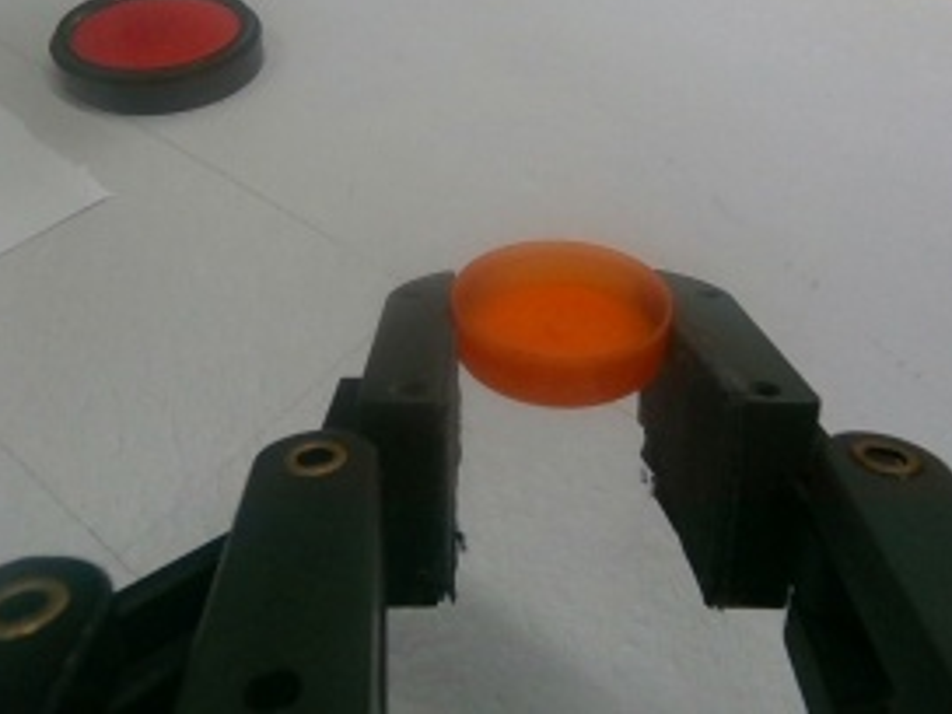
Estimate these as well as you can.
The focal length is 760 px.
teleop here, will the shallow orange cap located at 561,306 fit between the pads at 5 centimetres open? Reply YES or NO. YES
